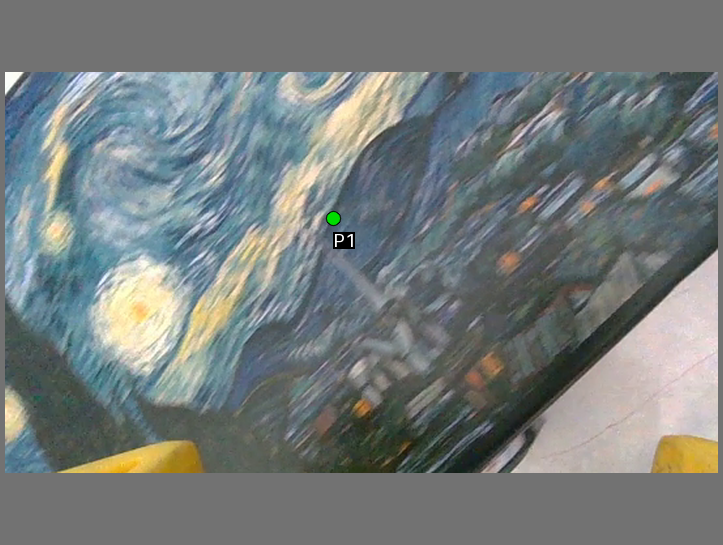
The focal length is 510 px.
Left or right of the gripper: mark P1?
left
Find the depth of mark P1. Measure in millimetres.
127
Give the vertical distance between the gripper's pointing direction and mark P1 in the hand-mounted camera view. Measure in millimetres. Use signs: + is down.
-28
